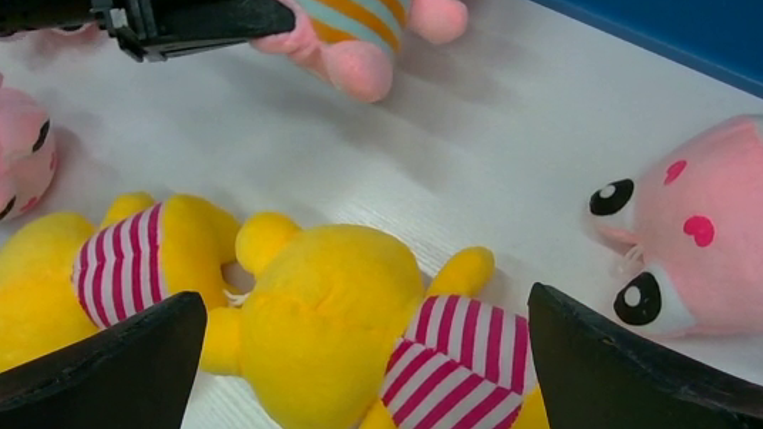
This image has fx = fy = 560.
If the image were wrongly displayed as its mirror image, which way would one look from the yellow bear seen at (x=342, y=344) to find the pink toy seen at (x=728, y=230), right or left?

Left

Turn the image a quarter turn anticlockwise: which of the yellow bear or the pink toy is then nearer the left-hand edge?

The pink toy

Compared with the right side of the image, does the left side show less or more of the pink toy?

Less

